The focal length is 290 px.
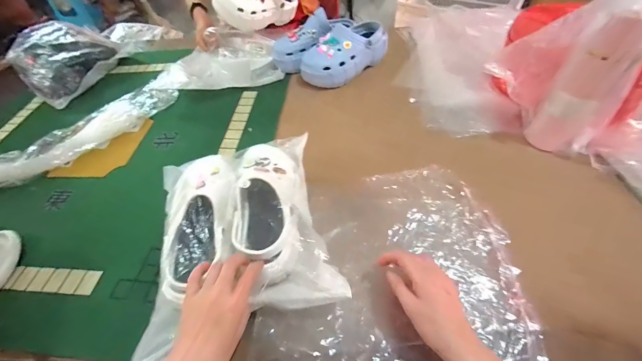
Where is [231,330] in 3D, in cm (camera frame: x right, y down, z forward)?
(-10.1, 16.8, 32.4)

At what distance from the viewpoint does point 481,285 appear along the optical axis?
417mm

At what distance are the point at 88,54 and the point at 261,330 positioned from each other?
0.904m

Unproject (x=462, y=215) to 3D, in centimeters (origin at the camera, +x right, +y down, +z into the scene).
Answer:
(23.5, 5.9, 47.9)

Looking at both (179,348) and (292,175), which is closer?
(179,348)

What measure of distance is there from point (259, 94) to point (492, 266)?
0.639m

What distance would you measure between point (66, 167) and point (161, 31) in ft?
2.630

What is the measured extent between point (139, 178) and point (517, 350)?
73.9cm

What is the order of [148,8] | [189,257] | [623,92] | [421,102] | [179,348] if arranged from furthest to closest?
[148,8]
[421,102]
[623,92]
[189,257]
[179,348]

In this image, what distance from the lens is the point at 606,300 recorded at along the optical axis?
42.7 centimetres

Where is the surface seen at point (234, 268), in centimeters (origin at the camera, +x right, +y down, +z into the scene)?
(-10.9, 11.0, 36.3)

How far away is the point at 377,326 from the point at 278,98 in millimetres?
566

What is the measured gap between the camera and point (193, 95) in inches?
30.61

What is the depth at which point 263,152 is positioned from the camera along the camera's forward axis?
52.5 cm

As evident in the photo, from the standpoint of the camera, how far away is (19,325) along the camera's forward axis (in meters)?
0.467

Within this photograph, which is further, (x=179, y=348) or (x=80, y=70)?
(x=80, y=70)

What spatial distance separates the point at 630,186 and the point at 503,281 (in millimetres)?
281

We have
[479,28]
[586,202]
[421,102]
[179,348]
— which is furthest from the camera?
[479,28]

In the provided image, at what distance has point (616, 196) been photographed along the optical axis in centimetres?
47.8

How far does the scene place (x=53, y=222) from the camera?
0.569 metres

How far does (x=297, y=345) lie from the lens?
398 mm

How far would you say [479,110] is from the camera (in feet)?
2.216
